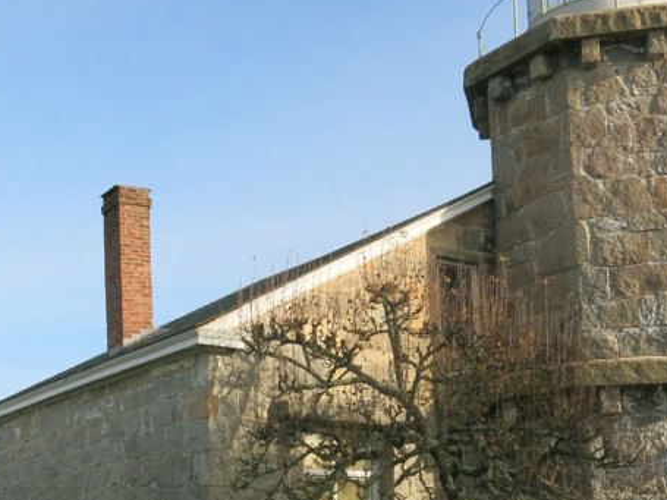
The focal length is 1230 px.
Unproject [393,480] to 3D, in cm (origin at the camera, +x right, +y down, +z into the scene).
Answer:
(67, 259, 1400)

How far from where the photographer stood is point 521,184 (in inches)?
590

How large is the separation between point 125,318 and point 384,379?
6643mm

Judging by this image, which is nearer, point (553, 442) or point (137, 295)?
point (553, 442)

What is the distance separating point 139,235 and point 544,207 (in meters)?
7.49

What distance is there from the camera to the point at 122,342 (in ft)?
62.9

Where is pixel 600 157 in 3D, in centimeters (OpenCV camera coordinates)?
(292, -101, 1422)

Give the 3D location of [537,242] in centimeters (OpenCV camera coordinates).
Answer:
(232, -8, 1466)

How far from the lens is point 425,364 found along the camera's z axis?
479 inches

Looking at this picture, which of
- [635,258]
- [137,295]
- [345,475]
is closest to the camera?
[345,475]

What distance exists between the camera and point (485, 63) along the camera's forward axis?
15.4 metres

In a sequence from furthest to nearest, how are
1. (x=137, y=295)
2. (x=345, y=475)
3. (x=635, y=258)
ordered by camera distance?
(x=137, y=295), (x=635, y=258), (x=345, y=475)

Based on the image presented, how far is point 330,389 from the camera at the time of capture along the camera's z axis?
12.8 metres

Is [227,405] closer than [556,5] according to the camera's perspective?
Yes

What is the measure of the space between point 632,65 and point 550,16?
3.63 ft

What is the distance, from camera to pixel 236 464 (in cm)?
1252

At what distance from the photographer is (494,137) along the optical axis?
1555 centimetres

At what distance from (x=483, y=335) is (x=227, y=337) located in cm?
256

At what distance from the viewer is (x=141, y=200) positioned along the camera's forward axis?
1970 centimetres

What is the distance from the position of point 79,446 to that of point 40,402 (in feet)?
4.86

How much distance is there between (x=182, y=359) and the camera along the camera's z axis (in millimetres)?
13119

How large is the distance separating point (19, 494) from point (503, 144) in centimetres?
843

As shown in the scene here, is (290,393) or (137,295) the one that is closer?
(290,393)
